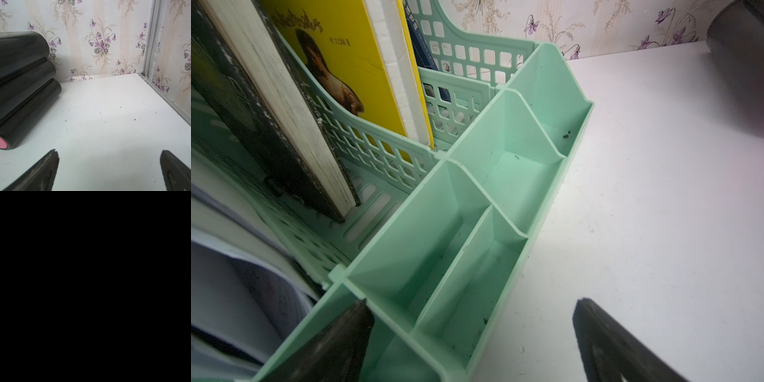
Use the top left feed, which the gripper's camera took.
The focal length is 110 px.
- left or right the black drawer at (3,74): Left
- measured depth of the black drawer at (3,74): 7.4 inches
